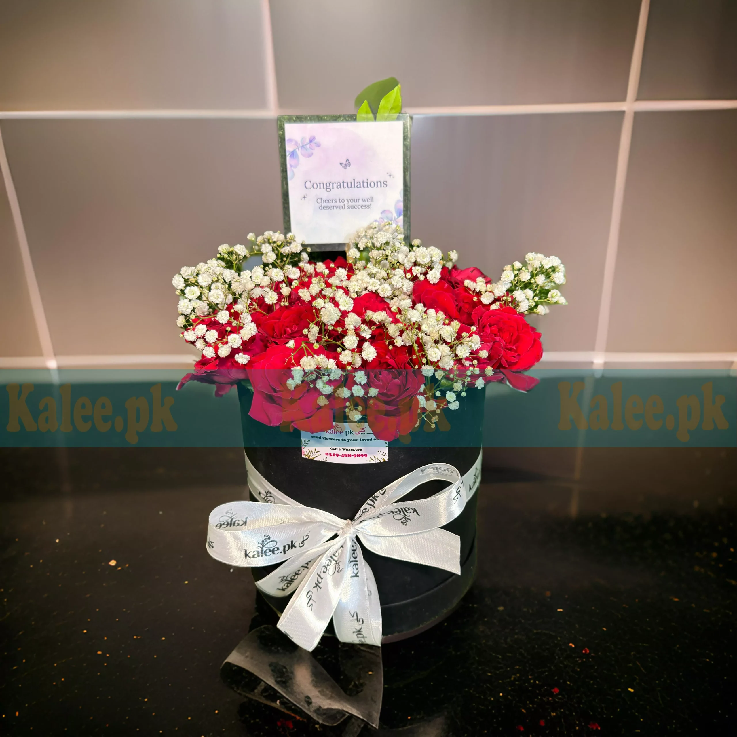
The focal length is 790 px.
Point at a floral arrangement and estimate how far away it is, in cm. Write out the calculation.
Location: (361, 328)
Edge pixels: (178, 325), (564, 301)
Size in pixels = √((564 - 178)² + (325 - 301)²) = 387 px
True size ≈ 27.3 cm
Distance from the camera = focal length × true size / size in pixels = 790 × 27.3 / 387 = 55.7 cm
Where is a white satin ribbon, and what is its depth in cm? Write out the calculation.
Location: (337, 548)
Edge pixels: (216, 559), (474, 491)
Size in pixels = √((474 - 216)² + (559 - 491)²) = 267 px
True size ≈ 20.3 cm
Distance from the camera = focal length × true size / size in pixels = 790 × 20.3 / 267 = 60.1 cm
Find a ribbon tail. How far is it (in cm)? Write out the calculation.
Location: (316, 597)
Edge pixels: (295, 643), (344, 536)
Size in pixels = √((344 - 295)² + (643 - 536)²) = 118 px
True size ≈ 8.9 cm
Distance from the camera = focal length × true size / size in pixels = 790 × 8.9 / 118 = 59.6 cm
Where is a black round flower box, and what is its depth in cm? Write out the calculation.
Location: (357, 483)
Edge pixels: (238, 388), (472, 581)
Size in pixels = √((472 - 238)² + (581 - 388)²) = 303 px
True size ≈ 22.9 cm
Distance from the camera = focal length × true size / size in pixels = 790 × 22.9 / 303 = 59.7 cm
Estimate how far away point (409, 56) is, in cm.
83.0
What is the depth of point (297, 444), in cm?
57.2
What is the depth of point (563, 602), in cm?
67.8
